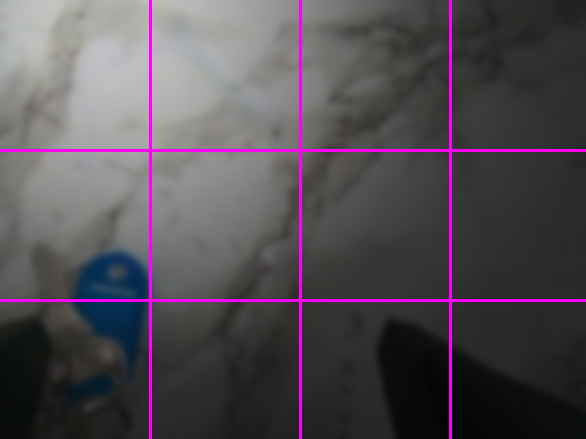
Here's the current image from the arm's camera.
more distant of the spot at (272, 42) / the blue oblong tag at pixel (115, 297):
the spot at (272, 42)
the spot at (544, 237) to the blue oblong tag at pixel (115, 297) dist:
159 millimetres
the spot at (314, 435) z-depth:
183 millimetres
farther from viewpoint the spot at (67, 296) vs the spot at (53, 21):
the spot at (53, 21)
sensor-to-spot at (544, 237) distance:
231 millimetres
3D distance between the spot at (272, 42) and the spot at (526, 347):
144 millimetres
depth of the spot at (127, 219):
190 millimetres
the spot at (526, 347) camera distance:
214 millimetres
